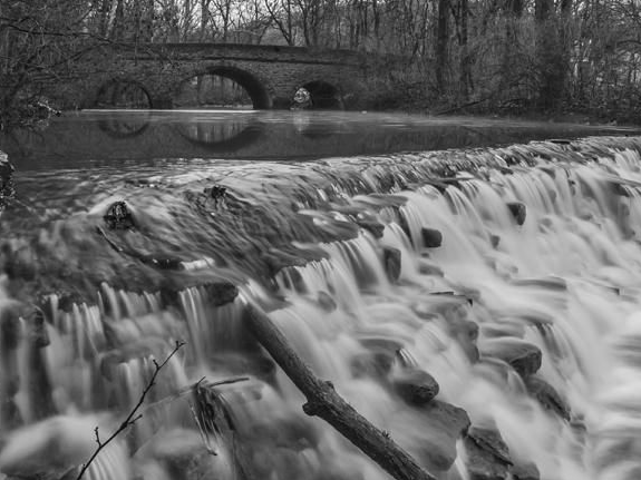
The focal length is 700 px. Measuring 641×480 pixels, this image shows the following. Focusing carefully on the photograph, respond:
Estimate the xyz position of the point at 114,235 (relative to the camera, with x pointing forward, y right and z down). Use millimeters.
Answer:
(4323, -1242, -30)

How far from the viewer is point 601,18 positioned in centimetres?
1699

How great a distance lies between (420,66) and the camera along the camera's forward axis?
2191 cm

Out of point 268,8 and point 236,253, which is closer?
point 236,253

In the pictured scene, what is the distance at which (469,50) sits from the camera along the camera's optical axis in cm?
1884

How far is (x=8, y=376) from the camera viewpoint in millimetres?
3115

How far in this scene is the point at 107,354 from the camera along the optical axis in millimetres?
3321

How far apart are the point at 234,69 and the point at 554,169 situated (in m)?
22.4

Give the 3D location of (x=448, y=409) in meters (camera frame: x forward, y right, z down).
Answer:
(3.55, 0.65, 0.86)

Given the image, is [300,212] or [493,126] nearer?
[300,212]

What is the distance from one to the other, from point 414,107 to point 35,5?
1498 cm

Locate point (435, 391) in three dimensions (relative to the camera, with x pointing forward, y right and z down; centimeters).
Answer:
(363, 60, 79)

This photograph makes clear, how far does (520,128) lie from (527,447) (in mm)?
10922

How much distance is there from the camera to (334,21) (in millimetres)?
36205

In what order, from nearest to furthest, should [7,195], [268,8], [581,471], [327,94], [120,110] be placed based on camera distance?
[581,471] → [7,195] → [120,110] → [327,94] → [268,8]

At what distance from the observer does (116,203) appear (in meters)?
4.75

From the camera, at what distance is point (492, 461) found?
329 cm

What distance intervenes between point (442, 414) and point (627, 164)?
695 centimetres

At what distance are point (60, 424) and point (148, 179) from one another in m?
3.25

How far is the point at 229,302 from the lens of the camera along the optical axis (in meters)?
3.80

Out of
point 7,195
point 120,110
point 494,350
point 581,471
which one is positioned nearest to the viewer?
point 581,471

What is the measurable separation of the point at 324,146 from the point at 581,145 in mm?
3622

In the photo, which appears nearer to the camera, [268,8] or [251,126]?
[251,126]
